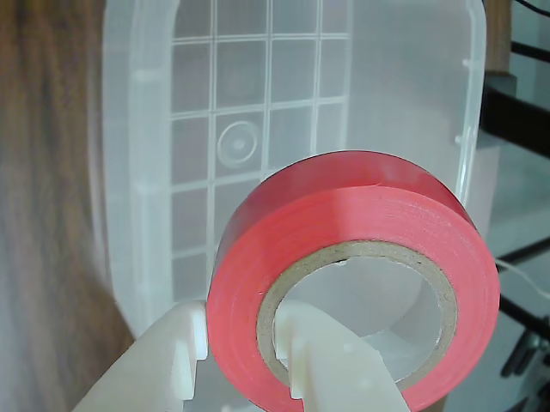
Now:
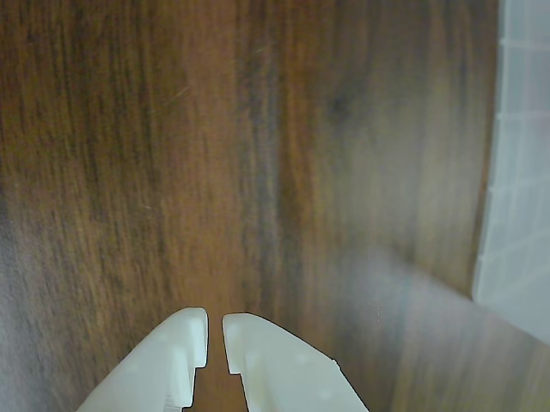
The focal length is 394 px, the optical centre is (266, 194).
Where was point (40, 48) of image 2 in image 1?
out of view
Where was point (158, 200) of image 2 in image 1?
out of view
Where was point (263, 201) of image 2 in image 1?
out of view
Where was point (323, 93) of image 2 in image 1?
out of view
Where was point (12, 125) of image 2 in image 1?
out of view
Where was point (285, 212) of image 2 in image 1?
out of view
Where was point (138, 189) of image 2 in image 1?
out of view
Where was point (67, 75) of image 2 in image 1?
out of view
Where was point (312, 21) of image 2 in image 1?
out of view
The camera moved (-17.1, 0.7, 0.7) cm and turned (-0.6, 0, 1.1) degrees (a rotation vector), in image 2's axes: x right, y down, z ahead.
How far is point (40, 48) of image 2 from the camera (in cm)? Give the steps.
In image 1: out of view, so can't triangulate
Depth ≈ 8.1 cm
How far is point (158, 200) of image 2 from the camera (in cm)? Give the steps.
In image 1: out of view, so can't triangulate
Depth ≈ 11.6 cm
